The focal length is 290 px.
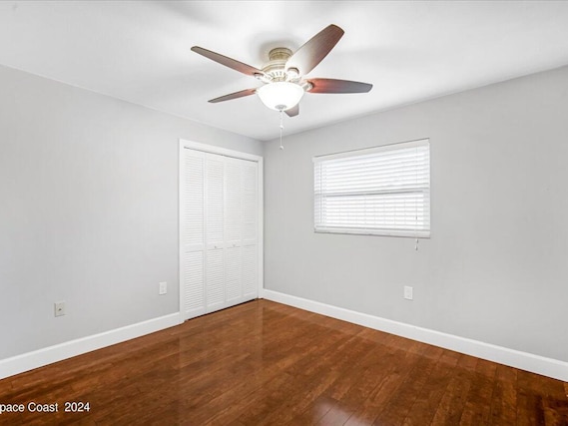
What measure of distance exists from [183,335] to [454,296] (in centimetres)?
264

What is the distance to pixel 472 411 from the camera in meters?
1.89

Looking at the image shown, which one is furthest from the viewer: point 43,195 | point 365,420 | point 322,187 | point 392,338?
point 322,187

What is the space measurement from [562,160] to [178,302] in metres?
3.70

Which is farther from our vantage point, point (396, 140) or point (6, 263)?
point (396, 140)

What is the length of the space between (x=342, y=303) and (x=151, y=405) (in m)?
2.25

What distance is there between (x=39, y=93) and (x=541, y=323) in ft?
14.3

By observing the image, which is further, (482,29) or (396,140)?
(396,140)

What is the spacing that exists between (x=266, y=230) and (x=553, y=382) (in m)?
3.22

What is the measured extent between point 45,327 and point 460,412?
309 centimetres

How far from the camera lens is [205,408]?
1.85 metres

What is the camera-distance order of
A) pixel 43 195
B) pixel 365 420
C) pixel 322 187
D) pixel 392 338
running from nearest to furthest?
pixel 365 420, pixel 43 195, pixel 392 338, pixel 322 187

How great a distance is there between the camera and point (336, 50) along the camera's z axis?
6.54 ft

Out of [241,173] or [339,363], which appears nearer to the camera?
[339,363]

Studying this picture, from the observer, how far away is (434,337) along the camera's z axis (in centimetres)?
283

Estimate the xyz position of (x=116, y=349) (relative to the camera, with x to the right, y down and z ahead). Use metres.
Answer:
(-1.53, 1.25, 2.59)

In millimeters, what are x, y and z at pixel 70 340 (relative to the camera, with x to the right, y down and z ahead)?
(-1834, 1095, 2419)

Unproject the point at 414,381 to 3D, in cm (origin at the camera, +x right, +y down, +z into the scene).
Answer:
(96, 125, 221)

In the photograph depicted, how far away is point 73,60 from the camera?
206cm

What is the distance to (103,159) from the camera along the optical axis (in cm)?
265

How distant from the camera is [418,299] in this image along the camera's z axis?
294 cm

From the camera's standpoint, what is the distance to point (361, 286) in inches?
131

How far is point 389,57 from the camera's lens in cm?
210
